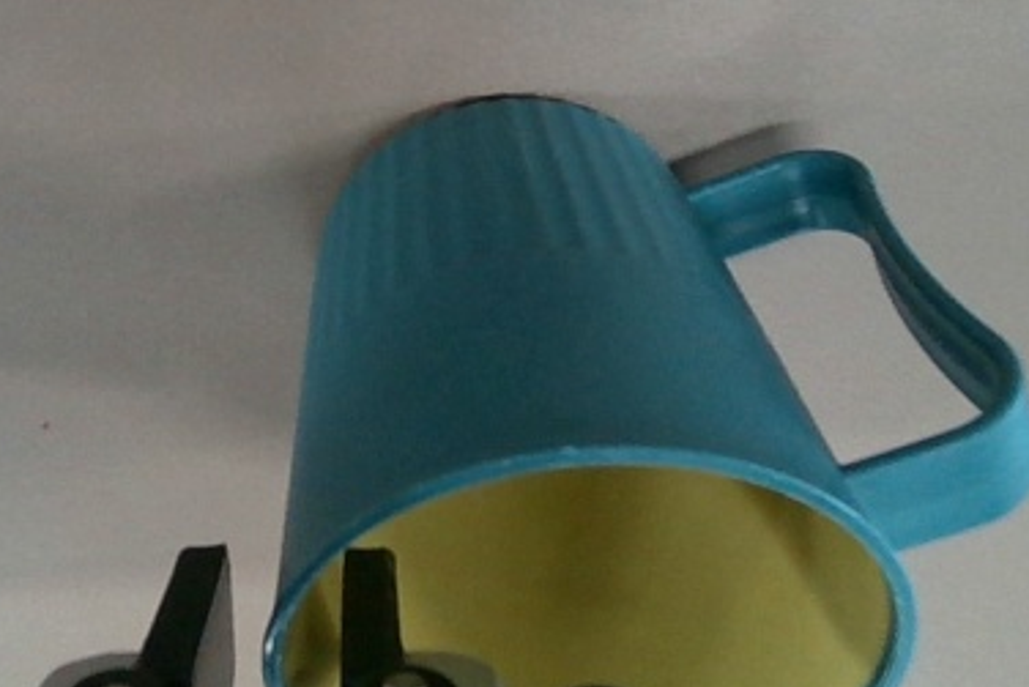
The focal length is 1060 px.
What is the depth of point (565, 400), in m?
0.118
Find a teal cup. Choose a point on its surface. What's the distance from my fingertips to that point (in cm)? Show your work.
Where the fingertips would meet: pixel (287, 606), depth ≈ 16.4 cm
Teal cup: pixel (554, 409), depth ≈ 11.7 cm
Ahead = object depth − fingertip depth = 11.7 − 16.4 = -4.7 cm
Right of the fingertips ≈ 3.3 cm
Down from the fingertips ≈ -3.9 cm
Total distance = √(ahead² + right² + down²) = √((-4.7)² + 3.3² + (-3.9)²) = 6.9 cm
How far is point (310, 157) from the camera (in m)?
0.203
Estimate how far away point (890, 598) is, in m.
0.126
